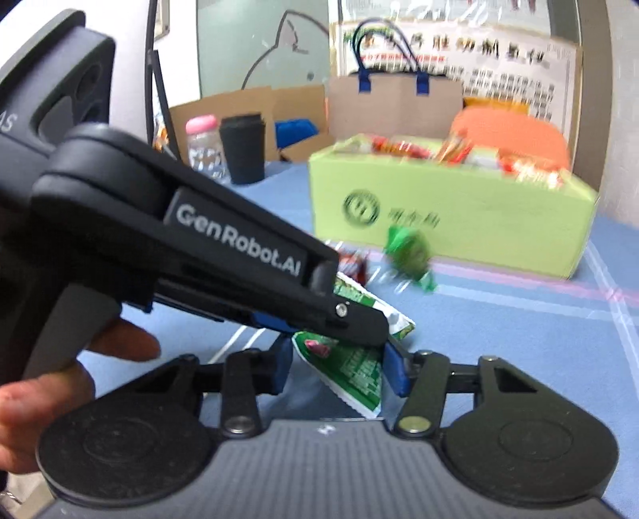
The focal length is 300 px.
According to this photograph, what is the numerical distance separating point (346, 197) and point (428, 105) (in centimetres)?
68.9

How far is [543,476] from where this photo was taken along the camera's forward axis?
3.3 centimetres

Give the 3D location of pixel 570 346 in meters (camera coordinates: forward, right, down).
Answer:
(0.172, 0.190, 0.062)

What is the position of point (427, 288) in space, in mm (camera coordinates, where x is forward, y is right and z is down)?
(241, 82, 17)

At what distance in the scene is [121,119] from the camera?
0.59 meters

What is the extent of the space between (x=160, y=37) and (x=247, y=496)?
7.311 ft

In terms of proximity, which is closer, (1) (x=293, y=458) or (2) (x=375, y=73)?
(1) (x=293, y=458)

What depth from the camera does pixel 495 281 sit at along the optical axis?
250mm

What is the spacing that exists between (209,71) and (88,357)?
5.417ft

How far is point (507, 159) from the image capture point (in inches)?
10.82

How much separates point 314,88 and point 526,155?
0.67 m

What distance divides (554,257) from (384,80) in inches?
30.57

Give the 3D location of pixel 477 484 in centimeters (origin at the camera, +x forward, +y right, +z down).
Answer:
(3.6, 2.5, 3.7)

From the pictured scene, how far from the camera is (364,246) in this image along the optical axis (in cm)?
30.9

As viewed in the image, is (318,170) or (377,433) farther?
(318,170)

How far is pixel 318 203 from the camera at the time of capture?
303mm

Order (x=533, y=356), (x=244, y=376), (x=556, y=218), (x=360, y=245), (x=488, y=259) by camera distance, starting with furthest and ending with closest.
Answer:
(x=360, y=245) > (x=488, y=259) > (x=556, y=218) > (x=533, y=356) > (x=244, y=376)

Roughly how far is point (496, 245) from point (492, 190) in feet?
0.18

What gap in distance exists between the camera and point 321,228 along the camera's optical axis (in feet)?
1.04

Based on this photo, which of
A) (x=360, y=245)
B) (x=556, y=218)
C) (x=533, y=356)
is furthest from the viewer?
(x=360, y=245)

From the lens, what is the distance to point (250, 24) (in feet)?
3.45

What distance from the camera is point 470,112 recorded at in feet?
2.14

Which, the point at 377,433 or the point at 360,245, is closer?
the point at 377,433
